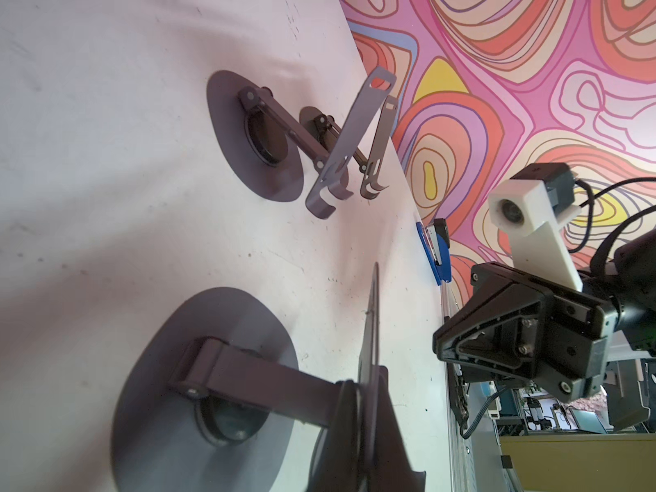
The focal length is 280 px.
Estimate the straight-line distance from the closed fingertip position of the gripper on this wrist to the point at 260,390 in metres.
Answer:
0.04

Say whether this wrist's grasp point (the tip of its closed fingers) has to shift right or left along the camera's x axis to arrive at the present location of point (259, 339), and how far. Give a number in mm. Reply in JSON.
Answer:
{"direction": "left", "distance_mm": 43}

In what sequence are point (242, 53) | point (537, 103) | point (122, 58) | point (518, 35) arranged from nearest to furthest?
point (122, 58)
point (242, 53)
point (518, 35)
point (537, 103)

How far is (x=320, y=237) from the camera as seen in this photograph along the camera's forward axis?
0.734ft

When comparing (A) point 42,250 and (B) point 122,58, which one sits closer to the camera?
(A) point 42,250

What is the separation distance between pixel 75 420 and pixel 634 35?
0.81m

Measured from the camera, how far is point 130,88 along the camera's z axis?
0.12 meters

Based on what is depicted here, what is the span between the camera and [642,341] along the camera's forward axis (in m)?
0.22

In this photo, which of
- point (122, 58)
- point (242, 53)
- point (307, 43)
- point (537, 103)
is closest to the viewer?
point (122, 58)

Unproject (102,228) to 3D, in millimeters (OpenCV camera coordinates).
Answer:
(-76, -6, 101)

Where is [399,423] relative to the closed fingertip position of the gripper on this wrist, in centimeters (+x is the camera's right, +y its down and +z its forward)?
(6.0, 10.9, 16.2)

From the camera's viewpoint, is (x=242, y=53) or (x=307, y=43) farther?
(x=307, y=43)

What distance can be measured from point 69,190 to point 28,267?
0.084 feet

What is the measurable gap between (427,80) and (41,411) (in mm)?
692

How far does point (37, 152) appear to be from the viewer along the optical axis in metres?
0.09

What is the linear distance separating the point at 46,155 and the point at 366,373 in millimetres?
121

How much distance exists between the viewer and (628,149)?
51.0 cm

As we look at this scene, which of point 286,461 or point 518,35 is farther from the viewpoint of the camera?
point 518,35

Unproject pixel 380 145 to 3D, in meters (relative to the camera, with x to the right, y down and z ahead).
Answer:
(0.052, -0.091, 0.260)

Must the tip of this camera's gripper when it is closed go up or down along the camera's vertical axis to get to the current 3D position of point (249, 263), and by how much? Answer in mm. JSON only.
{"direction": "up", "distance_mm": 41}

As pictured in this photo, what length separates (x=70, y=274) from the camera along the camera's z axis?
0.09m

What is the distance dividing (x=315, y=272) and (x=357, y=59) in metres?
0.47

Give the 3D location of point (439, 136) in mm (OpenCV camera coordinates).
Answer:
(263, -240, 620)

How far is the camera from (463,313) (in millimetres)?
202

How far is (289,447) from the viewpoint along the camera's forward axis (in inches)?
5.60

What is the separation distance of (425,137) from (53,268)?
0.67m

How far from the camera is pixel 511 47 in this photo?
503 mm
